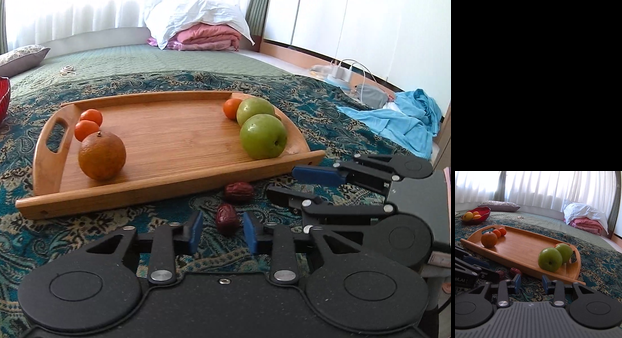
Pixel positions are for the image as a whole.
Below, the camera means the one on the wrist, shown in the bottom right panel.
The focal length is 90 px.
What is the true 3D distance from pixel 483,203 to pixel 523,278, in centimeters? Number only. Answer: 148.7
What is the true 3D distance from pixel 532,291 to pixel 464,233, in centimeters? Number only. Answer: 41.4
What is the true 3D distance from pixel 567,199 to pixel 577,205, in centimeters? Number only. Answer: 29.6
Which has the larger distance to the camera, pixel 464,233 or pixel 483,203? Answer: pixel 483,203
Range to pixel 532,291, in centimeters? Number only. Answer: 17.8
Give me the depth of pixel 523,278. Use centimeters. Number only. Answer: 20.6
Looking at this photo, what's the depth of pixel 594,201, in centimeters? Number only. Answer: 134.4
From where this photo was taken, how far away is pixel 577,205, in centimeters? Number only. Answer: 126.2
